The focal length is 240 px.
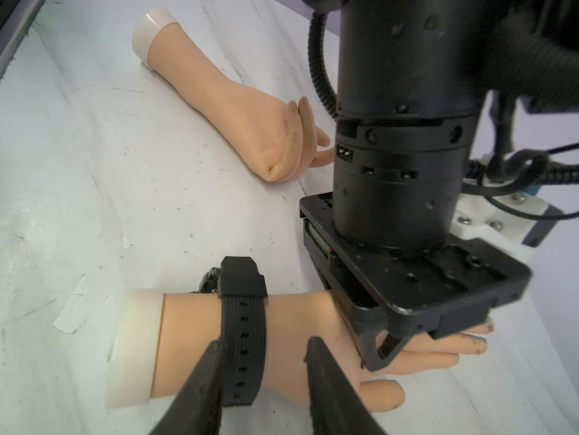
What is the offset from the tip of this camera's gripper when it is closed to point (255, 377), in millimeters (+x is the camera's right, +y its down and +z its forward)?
(-7, 23, 22)

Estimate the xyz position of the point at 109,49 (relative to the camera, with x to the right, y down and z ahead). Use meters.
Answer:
(-0.174, -0.151, 0.214)

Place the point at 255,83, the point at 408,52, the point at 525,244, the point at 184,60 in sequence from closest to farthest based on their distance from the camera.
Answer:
the point at 408,52
the point at 525,244
the point at 184,60
the point at 255,83

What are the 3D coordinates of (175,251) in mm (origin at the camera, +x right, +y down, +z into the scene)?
(-88, 24, 179)

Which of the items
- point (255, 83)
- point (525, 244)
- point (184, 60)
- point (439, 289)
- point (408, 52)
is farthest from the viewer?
point (255, 83)

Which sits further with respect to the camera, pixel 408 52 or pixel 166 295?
pixel 166 295

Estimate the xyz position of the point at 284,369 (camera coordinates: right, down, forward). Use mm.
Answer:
(-3, 77, 134)

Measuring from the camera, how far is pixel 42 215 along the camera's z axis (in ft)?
0.467

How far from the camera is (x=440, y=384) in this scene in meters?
0.272

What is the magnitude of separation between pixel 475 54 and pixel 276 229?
0.180 m

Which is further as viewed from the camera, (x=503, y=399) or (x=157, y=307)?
(x=503, y=399)

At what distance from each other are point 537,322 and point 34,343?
62.4cm

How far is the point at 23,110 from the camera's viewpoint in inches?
6.22

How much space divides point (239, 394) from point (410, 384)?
20.5 centimetres

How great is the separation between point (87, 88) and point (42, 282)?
153mm

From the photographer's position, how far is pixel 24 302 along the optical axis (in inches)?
4.89

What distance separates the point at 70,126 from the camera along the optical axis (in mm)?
171

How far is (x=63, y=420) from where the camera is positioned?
117 mm

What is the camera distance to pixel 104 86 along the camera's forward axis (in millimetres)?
198

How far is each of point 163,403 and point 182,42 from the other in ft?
0.861

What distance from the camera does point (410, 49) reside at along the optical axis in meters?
0.082

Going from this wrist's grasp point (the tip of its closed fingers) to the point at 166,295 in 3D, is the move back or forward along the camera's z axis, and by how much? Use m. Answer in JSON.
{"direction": "forward", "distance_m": 0.022}

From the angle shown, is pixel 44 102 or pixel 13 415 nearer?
pixel 13 415

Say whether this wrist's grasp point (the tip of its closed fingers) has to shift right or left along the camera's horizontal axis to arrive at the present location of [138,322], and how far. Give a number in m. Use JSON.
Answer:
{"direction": "left", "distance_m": 0.058}

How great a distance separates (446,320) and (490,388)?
30.6 centimetres

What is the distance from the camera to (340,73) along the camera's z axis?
10.4 centimetres

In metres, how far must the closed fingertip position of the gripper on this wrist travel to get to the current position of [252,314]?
0.028
